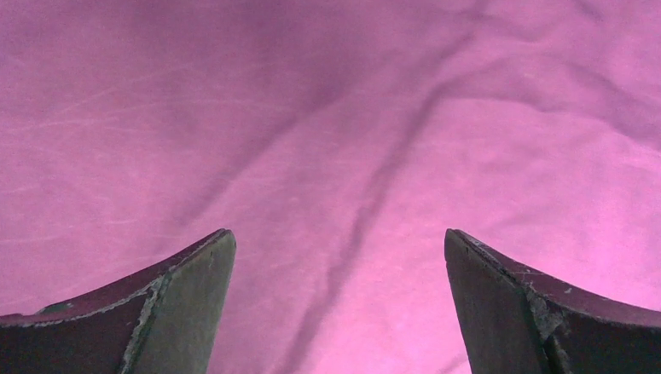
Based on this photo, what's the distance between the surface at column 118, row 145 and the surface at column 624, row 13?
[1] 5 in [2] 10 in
2
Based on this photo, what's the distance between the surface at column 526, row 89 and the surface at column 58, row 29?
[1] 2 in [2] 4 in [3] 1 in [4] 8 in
4
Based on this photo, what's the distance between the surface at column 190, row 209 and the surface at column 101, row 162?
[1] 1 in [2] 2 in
2
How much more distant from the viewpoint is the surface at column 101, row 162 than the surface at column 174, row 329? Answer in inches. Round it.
3 in
